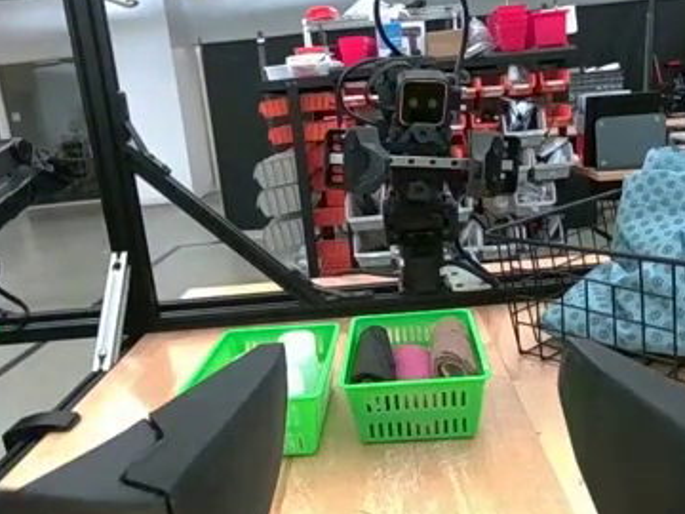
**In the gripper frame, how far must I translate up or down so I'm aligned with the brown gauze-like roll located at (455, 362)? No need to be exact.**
down: 7 in

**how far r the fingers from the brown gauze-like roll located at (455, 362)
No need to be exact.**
14 in

